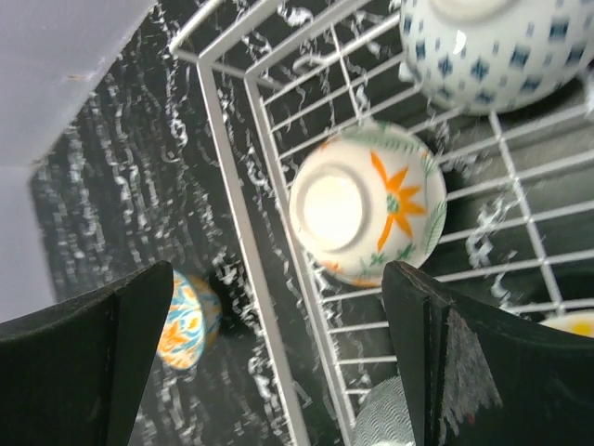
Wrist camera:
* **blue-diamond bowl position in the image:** (493, 46)
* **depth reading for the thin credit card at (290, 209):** thin credit card not found
